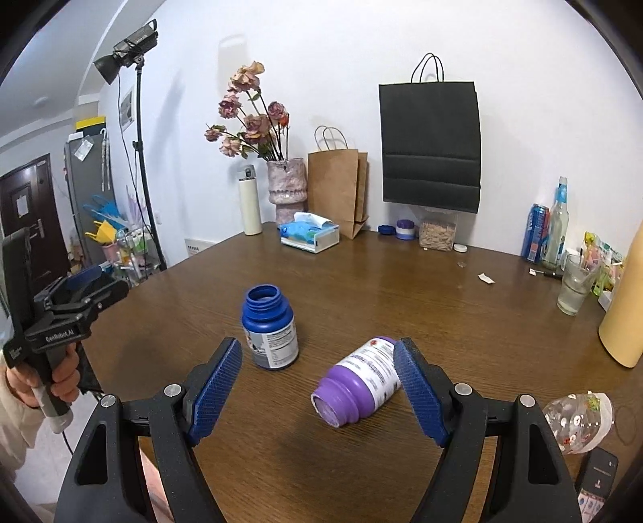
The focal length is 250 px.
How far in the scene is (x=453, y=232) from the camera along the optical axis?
57.4 centimetres

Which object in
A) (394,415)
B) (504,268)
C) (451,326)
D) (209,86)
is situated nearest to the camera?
(394,415)

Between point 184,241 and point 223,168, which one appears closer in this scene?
point 223,168

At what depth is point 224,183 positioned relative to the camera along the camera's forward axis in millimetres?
1044

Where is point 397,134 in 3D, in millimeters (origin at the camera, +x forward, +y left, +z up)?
(520, -198, 342)

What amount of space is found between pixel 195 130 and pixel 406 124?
3.392 feet

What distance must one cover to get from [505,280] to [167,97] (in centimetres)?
177.9

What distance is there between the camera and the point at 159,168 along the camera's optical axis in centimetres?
126.9

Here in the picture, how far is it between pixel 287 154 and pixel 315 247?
16.90 inches

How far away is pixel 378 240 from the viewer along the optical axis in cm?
69.2

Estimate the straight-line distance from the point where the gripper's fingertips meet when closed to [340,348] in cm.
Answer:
20.8

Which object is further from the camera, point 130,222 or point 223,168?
point 130,222

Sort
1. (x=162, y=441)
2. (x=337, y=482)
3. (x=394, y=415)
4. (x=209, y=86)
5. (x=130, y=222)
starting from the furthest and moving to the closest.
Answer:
(x=130, y=222)
(x=209, y=86)
(x=394, y=415)
(x=337, y=482)
(x=162, y=441)

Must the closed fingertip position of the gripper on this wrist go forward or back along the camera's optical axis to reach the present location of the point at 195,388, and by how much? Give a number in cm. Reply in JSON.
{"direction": "back", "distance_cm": 5.6}

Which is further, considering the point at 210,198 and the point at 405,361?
the point at 210,198

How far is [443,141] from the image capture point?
1.511 feet

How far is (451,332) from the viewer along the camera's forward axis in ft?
1.080

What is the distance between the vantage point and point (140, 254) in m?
1.552

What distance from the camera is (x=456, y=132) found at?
0.431 meters

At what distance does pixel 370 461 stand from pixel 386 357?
10.6cm

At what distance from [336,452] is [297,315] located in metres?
0.239

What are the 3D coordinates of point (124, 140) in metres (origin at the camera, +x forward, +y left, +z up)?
(1.420, 1.676, 1.151)

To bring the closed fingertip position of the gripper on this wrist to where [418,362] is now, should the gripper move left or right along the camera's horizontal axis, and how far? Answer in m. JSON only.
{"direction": "right", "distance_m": 0.041}

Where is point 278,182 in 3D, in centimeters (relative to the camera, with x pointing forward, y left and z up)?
(75.0, 12.5, 29.2)

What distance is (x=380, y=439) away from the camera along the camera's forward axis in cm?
19.9

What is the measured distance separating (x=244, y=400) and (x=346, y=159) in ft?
2.131

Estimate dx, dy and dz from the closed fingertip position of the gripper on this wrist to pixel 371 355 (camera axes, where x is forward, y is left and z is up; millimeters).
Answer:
(97, -51, -43)
